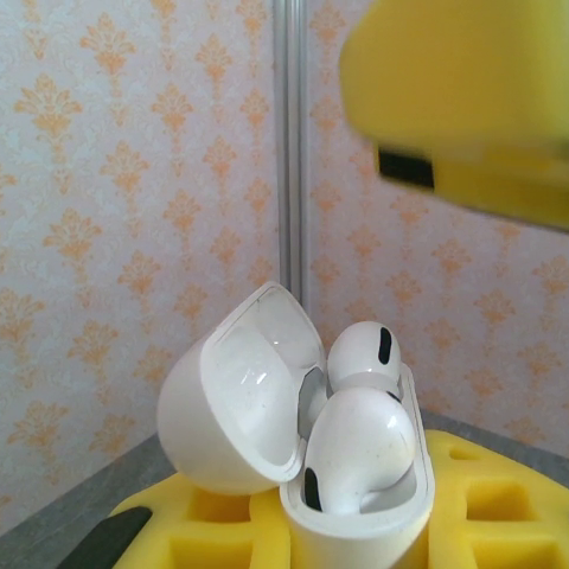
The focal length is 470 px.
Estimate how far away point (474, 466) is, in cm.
7.2
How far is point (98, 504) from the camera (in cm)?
50.8
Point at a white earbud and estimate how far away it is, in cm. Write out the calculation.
Location: (360, 449)
Edge pixels: (310, 440), (410, 465)
Apparent size = sqrt((410 - 310)**2 + (465 - 440)**2) = 103 px
Physical size ~ 1.4 cm
Distance from the camera = focal length * physical size / apparent size = 470 * 1.4 / 103 = 6.4 cm
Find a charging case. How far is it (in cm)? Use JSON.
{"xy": [244, 396], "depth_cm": 6.4}
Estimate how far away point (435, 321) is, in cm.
70.9
